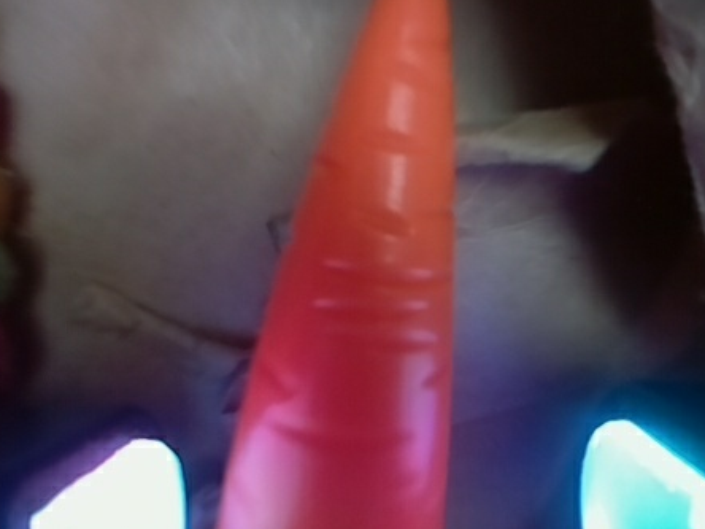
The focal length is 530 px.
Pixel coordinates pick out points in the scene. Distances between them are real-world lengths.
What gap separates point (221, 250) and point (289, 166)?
16mm

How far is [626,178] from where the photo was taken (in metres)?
0.081

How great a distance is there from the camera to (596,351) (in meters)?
0.085

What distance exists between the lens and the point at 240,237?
0.076 m

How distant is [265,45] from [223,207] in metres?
0.024

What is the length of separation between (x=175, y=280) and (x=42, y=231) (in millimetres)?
19

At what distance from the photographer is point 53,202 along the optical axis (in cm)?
7.1

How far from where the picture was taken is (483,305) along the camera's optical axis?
0.271 feet

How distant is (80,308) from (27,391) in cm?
1.5

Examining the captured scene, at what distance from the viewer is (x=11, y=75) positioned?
0.221 feet

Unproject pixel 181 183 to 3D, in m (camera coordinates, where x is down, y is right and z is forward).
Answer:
(-0.011, -0.024, 0.074)

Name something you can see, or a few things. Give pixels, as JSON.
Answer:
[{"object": "glossy orange tapered plastic carrot", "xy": [351, 340]}]

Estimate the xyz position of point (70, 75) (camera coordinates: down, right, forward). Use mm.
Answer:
(-25, -38, 69)

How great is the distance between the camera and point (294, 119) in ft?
0.245

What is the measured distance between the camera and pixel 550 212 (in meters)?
0.081
